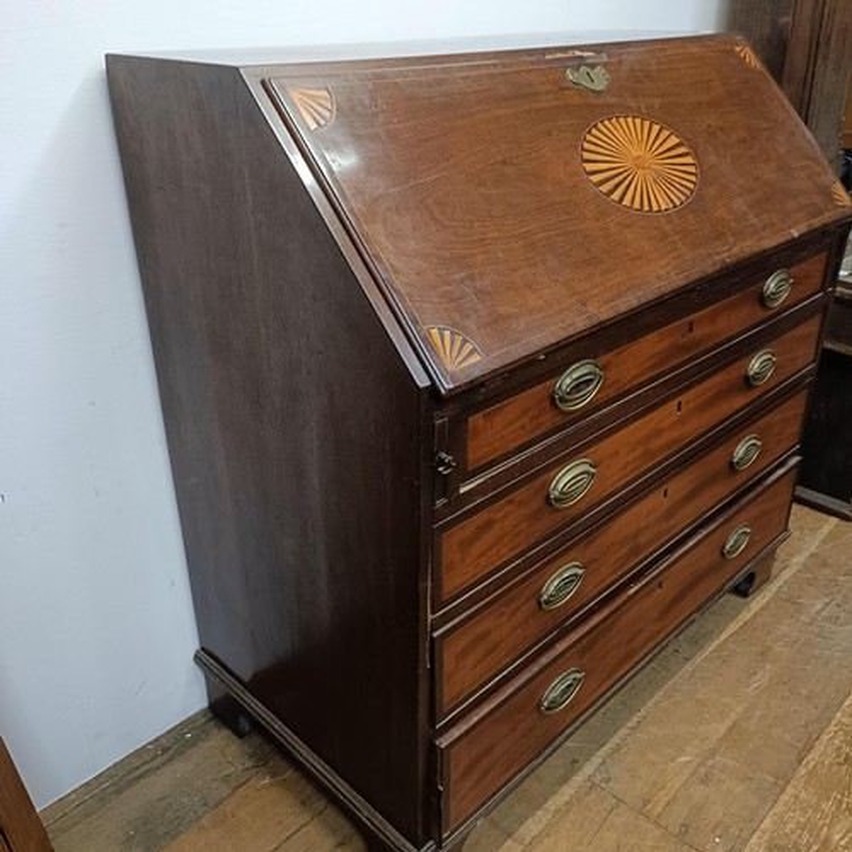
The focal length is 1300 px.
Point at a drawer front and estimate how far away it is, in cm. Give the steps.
Position in the image: (610, 462)
Opposite edges: (437, 575), (818, 329)
Apparent size = √((818 − 437)² + (575 − 329)²) = 454 px
Actual size ≈ 71.0 cm
Depth = focal length × actual size / apparent size = 1300 × 71.0 / 454 = 203.3 cm
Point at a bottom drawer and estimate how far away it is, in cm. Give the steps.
Position in the image: (602, 653)
Opposite edges: (445, 793), (793, 483)
Apparent size = √((793 − 445)² + (793 − 483)²) = 466 px
Actual size ≈ 80.1 cm
Depth = focal length × actual size / apparent size = 1300 × 80.1 / 466 = 223.5 cm
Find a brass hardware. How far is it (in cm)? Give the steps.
Position in the image: (578, 385)
Opposite edges: (558, 408), (598, 365)
Apparent size = √((598 − 558)² + (408 − 365)²) = 59 px
Actual size ≈ 8.5 cm
Depth = focal length × actual size / apparent size = 1300 × 8.5 / 59 = 187.3 cm
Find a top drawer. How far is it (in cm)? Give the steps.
Position in the image: (631, 365)
Opposite edges: (467, 447), (825, 263)
Apparent size = √((825 − 467)² + (447 − 263)²) = 403 px
Actual size ≈ 60.2 cm
Depth = focal length × actual size / apparent size = 1300 × 60.2 / 403 = 194.2 cm
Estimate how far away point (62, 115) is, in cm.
191.6
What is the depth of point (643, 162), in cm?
205.5
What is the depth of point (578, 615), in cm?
214.9
